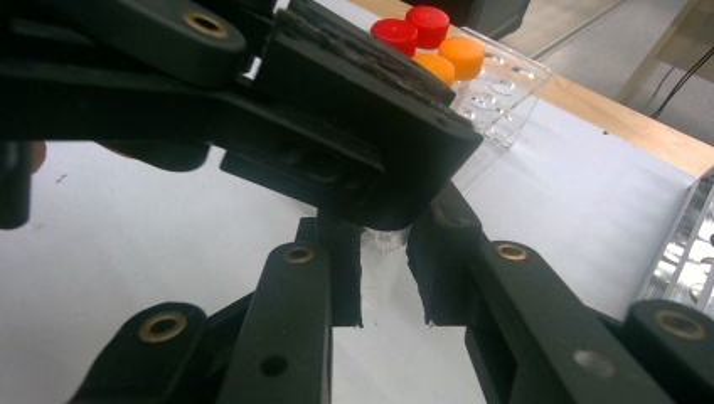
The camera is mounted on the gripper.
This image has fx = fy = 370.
the spot where the orange cap at (462,49) is: what camera-relative move (left/right, up/down, forward/back) gets the red cap at (393,29) there? (Unit: inches)
=> 1.2 right, 0.2 down, 0.3 forward
Is the orange cap at (462,49) narrow enough to go between the gripper's fingers at their full opening of 1.2in? Return a boolean.
=> True
